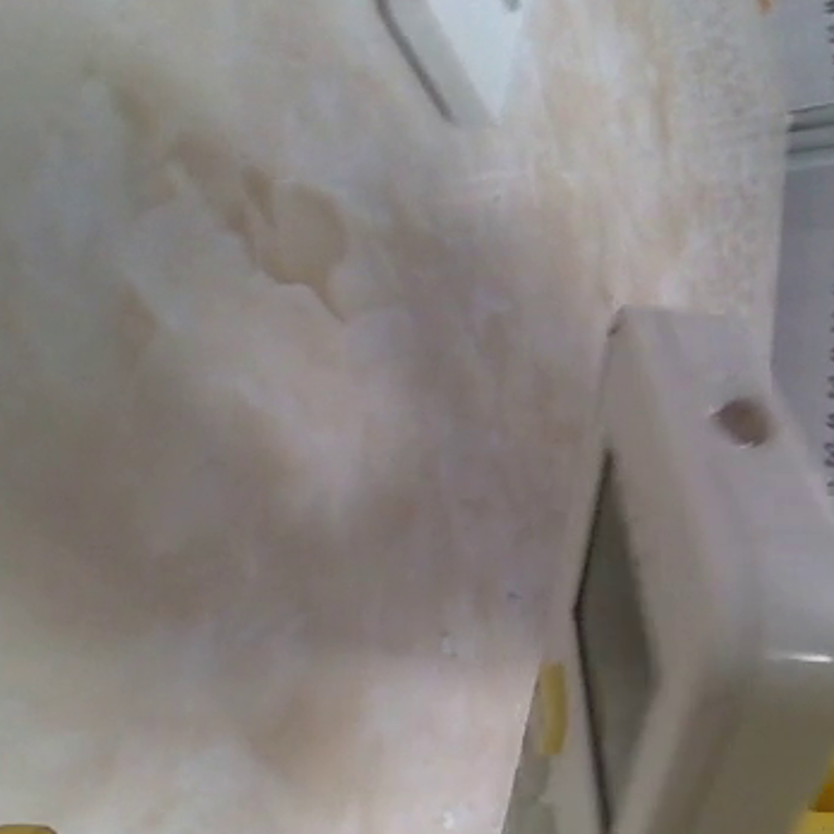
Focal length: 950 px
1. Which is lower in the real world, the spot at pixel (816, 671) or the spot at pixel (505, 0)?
The spot at pixel (505, 0).
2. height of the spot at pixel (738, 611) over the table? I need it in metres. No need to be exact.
About 0.12 m.
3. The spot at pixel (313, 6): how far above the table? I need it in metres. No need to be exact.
About 0.00 m.
